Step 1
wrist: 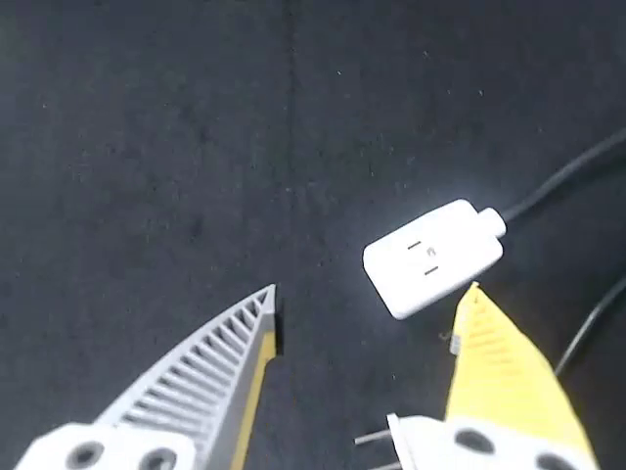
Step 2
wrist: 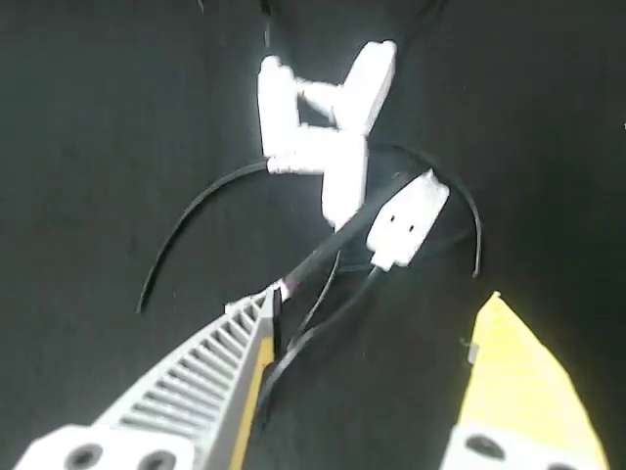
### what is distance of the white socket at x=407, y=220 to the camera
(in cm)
25.2

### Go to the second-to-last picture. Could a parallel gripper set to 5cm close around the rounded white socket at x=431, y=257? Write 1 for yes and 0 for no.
1

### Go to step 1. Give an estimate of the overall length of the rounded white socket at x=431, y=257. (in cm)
5.8

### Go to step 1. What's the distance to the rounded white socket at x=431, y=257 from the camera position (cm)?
17.9

